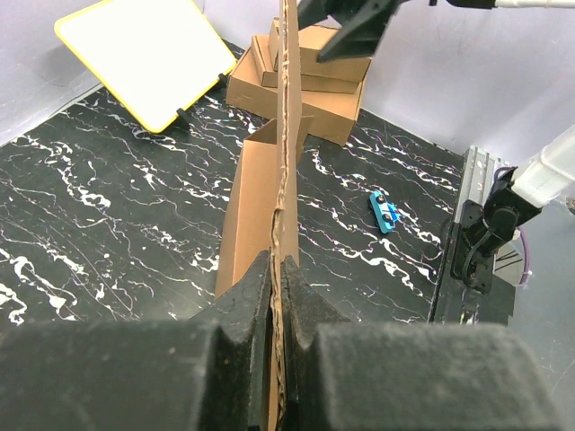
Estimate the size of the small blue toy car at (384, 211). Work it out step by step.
Actual size ≈ 7.6 cm
Edges: (376, 191), (392, 229)
Apparent size = √((392 - 376)² + (229 - 191)²) = 41 px
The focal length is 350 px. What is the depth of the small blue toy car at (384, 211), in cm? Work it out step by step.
Depth = focal length × actual size / apparent size = 350 × 7.6 / 41 = 64.9 cm
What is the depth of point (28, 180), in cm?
51.7
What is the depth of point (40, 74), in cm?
57.3
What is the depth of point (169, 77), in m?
0.635
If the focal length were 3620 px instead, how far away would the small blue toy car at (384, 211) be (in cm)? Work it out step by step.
Depth = focal length × actual size / apparent size = 3620 × 7.6 / 41 = 671.0 cm
